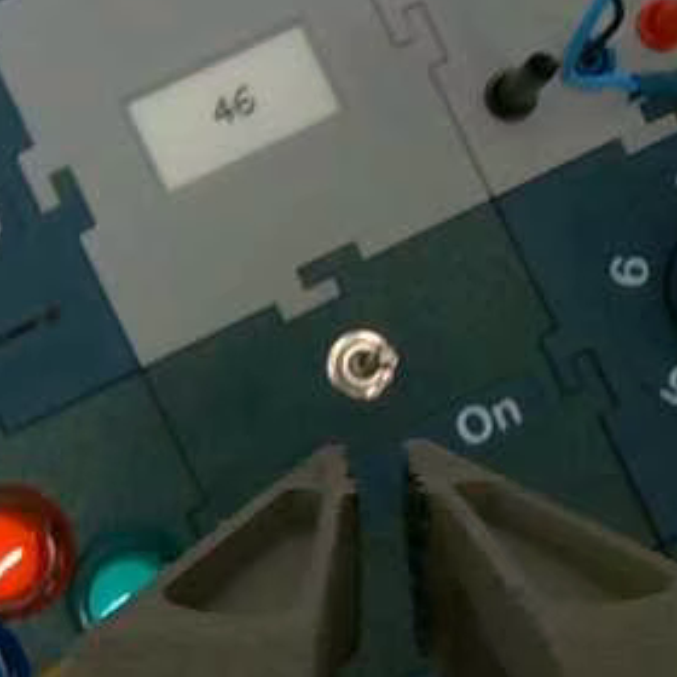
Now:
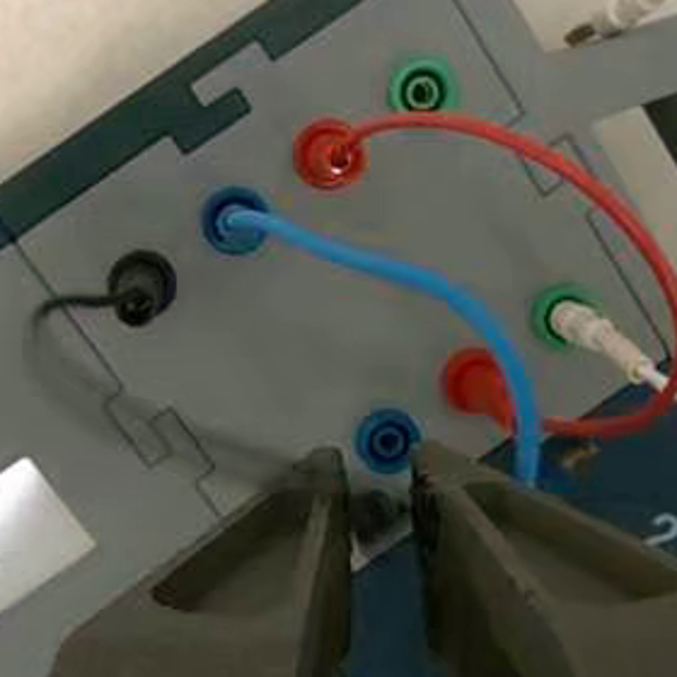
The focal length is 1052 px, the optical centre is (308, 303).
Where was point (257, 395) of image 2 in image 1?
[489, 7]
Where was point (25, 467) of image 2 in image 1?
[297, 33]
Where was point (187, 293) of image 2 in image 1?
out of view
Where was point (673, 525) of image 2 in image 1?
out of view
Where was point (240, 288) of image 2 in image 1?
out of view
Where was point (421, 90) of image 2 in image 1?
out of view
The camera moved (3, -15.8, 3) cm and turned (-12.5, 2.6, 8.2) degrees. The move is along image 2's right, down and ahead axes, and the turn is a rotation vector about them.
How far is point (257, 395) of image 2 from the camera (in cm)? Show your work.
In image 1: (489, 7)
Lens distortion: small
With the camera's turn undone = (489, 7) rotated by (12.5, -2.6, -8.2) degrees = (390, -280)
Shift in y = -280 − 395 = -675 px
Pixels from centre = -280 − 303 = -583 px
Depth = (focal length × move down − pixels from centre × move ahead) ÷ shift = (1052 × (-15.8) − (-583) × 3) ÷ (-675) = (-16621.6 − (-1749)) ÷ (-675) = -14872.6 ÷ (-675) = 22.0 cm
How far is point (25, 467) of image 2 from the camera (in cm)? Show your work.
In image 1: (297, 33)
Lens distortion: small
With the camera's turn undone = (297, 33) rotated by (12.5, -2.6, -8.2) degrees = (187, -222)
Shift in y = -222 − 467 = -689 px
Pixels from centre = -222 − 303 = -525 px
Depth = (focal length × move down − pixels from centre × move ahead) ÷ shift = (1052 × (-15.8) − (-525) × 3) ÷ (-689) = (-16621.6 − (-1575)) ÷ (-689) = -15046.6 ÷ (-689) = 21.8 cm
